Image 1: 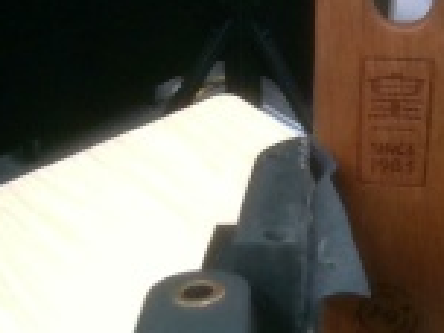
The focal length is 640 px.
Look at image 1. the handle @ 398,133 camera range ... 9.0 centimeters.
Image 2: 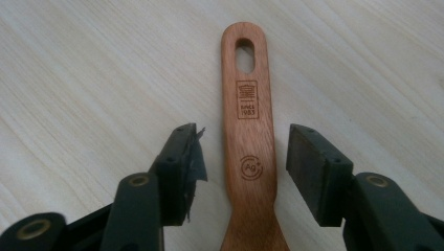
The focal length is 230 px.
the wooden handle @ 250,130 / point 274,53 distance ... 5.0 centimeters.
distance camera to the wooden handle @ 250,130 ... 11.6 centimeters.
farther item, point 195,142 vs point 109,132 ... Point 109,132.
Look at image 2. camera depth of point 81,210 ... 12.2 centimeters.
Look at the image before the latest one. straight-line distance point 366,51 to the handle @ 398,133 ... 1.3 centimeters.
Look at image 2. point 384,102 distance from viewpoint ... 12.8 centimeters.
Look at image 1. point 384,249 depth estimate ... 9.3 centimeters.
